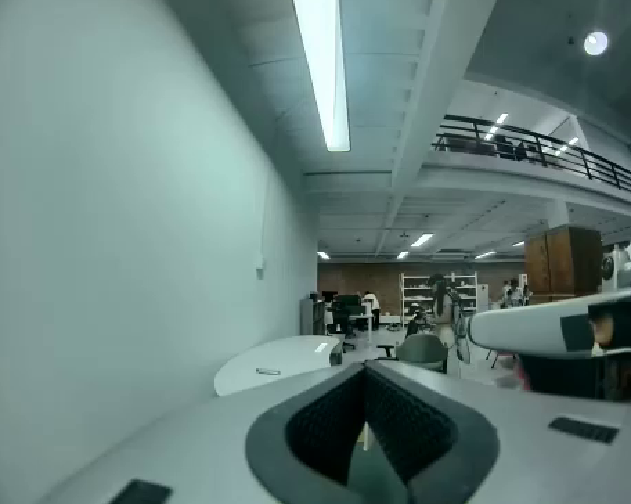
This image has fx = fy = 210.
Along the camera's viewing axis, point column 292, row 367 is 1.01 metres out.
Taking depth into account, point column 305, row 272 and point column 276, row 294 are 0.95 metres apart.
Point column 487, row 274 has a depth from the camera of 4.55 metres.
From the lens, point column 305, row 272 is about 2.75 metres away.
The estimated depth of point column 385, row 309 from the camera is 5.35 metres.
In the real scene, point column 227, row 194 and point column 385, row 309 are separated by 5.17 metres, point to point.
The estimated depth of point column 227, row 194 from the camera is 1.16 metres.
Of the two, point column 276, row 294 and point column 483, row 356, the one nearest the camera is point column 276, row 294.
